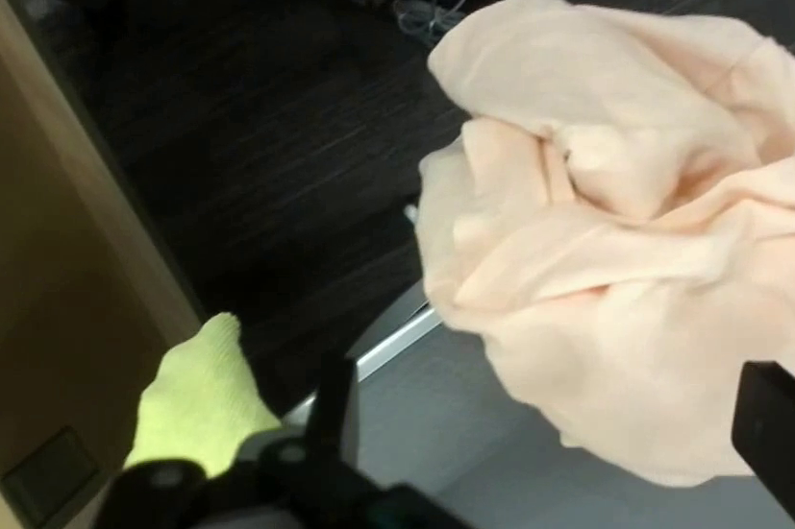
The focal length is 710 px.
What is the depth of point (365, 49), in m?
1.26
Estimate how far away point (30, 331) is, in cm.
47.4
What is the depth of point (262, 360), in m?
1.40
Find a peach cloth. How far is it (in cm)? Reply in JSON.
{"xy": [683, 254], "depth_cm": 20.9}
